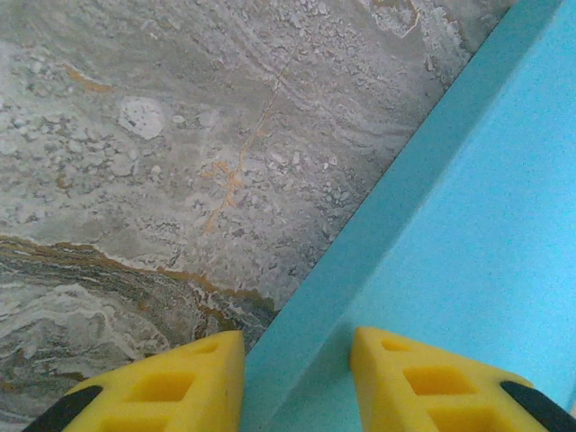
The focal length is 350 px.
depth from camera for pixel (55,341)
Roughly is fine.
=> 8 centimeters.
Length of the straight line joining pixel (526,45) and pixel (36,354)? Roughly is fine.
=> 17 centimeters.
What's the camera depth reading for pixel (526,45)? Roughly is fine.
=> 12 centimeters.
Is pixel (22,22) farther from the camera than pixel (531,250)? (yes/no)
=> No.
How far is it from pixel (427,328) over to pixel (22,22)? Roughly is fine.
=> 13 centimeters.
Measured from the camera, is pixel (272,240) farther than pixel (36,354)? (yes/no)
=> Yes.
